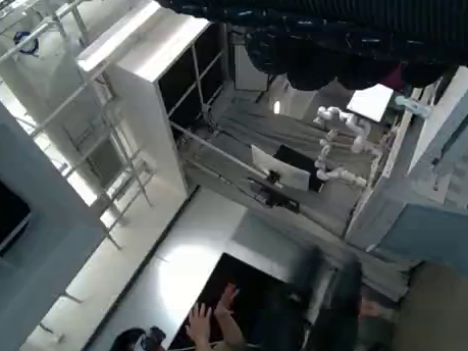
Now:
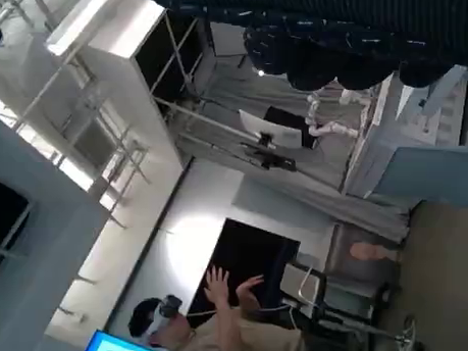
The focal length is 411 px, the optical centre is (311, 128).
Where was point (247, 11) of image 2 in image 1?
on the gripper
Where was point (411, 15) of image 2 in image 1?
on the gripper
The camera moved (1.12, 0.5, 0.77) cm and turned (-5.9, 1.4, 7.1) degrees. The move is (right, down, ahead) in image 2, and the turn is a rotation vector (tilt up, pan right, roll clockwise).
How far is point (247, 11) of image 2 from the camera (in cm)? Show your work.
Same point in image 1: it moves with the camera, so can't triangulate
Estimated depth ≈ 8.1 cm
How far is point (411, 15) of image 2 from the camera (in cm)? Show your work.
Same point in image 1: it moves with the camera, so can't triangulate
Estimated depth ≈ 6.9 cm
